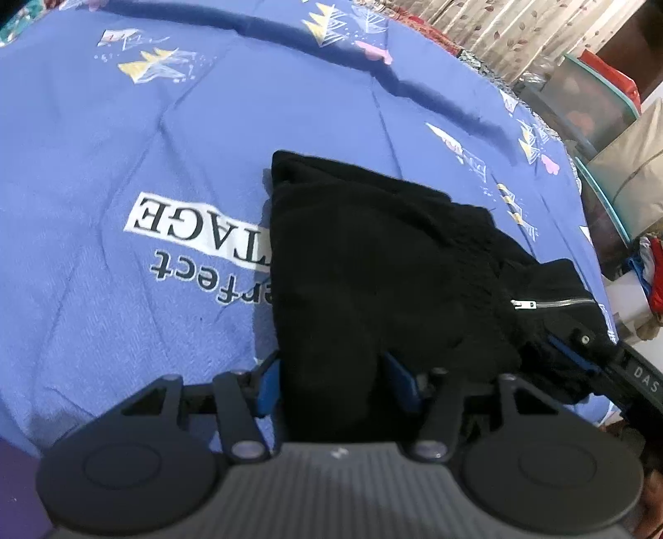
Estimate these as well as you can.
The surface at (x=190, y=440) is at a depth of 57 mm.
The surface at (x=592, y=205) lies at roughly 694 mm from the camera.
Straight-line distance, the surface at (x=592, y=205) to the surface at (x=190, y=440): 1080 mm.
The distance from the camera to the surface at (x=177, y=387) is 82 mm.
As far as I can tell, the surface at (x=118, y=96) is 188 mm from the camera.
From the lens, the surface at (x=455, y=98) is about 526 mm away.
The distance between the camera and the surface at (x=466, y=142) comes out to 532 mm.
